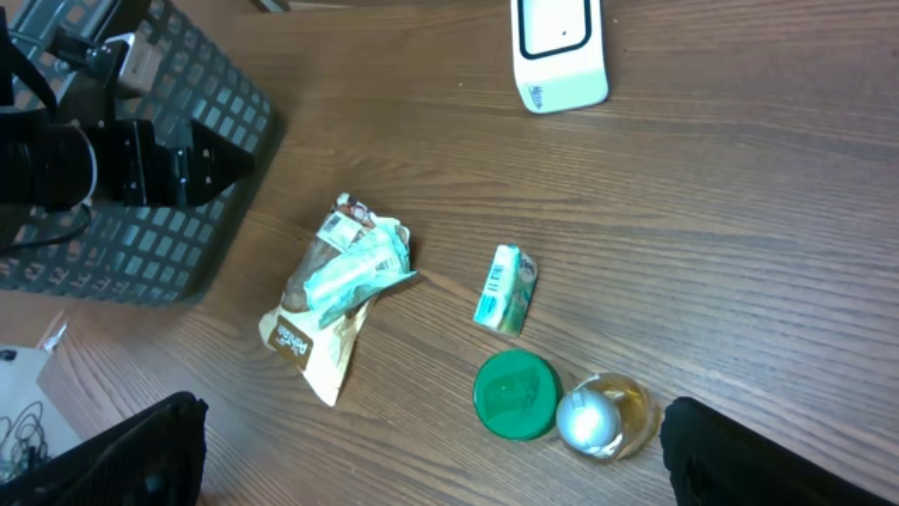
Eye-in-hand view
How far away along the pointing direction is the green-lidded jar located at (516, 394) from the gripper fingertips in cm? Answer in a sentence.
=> Counting only the direction the gripper points, the green-lidded jar located at (516, 394) is ahead of the jaw tips by 19.0 centimeters.
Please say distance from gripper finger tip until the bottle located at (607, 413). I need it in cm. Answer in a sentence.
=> The separation between the fingertips and the bottle located at (607, 413) measures 17.0 centimeters.
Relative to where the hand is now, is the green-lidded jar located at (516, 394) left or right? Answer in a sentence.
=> Relative to the end effector, the green-lidded jar located at (516, 394) falls on the right.
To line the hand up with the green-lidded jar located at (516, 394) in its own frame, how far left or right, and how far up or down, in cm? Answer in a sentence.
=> The in-plane displacement from the gripper axis to the green-lidded jar located at (516, 394) amounts to 5.1 centimeters right and 16.5 centimeters down.
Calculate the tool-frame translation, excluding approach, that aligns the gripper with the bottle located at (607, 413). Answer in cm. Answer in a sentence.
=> The sideways and vertical offset from the gripper's axis to the bottle located at (607, 413) is 8.3 centimeters right and 10.3 centimeters down.
